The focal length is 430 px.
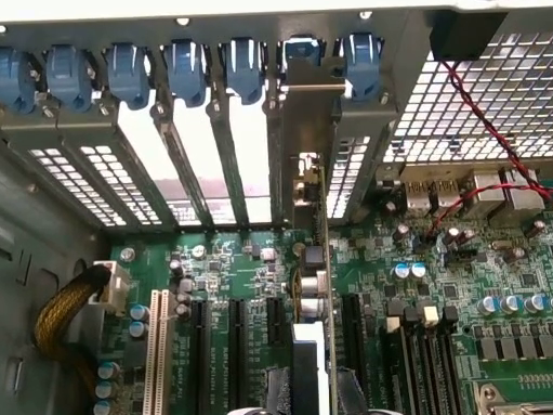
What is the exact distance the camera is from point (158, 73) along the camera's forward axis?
0.154 m

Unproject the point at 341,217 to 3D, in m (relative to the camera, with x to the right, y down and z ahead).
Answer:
(0.037, 0.006, 0.243)

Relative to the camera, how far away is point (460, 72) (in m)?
0.164

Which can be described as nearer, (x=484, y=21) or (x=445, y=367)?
(x=484, y=21)

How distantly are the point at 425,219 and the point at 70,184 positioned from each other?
0.193 metres

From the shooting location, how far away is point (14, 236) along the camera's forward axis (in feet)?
0.564

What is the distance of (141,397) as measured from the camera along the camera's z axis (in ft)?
0.706

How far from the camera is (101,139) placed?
0.531ft

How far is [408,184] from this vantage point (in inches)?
9.65

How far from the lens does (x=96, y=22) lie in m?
0.121

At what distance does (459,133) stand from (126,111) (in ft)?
0.496

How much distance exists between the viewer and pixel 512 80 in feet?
0.563

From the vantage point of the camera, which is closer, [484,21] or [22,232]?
[484,21]

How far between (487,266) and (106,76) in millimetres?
219

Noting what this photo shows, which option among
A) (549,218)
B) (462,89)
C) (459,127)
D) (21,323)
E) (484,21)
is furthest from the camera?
(549,218)

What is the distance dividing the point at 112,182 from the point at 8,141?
45mm

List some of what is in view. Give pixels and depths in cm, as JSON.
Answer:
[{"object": "large green motherboard", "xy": [450, 284], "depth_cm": 23.9}]

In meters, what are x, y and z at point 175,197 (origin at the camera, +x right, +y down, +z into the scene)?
(-0.051, -0.005, 0.216)
